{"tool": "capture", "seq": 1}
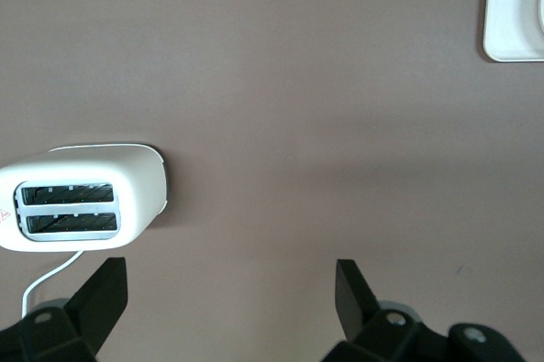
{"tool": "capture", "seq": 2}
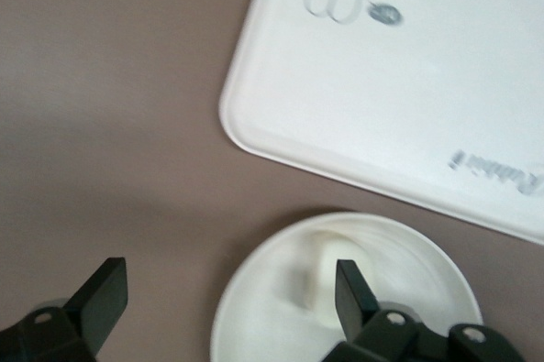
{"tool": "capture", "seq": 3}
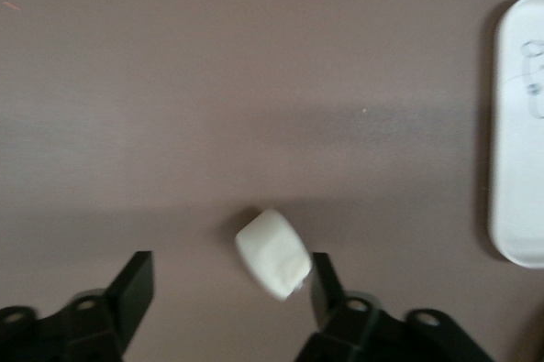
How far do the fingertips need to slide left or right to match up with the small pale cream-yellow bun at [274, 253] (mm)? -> Maybe 26 millimetres to the right.
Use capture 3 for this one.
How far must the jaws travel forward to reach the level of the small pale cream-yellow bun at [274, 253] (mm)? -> 90 millimetres ahead.
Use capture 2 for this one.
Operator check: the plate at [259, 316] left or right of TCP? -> The plate at [259, 316]? right.
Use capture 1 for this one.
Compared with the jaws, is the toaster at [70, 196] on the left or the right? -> Looks like left.
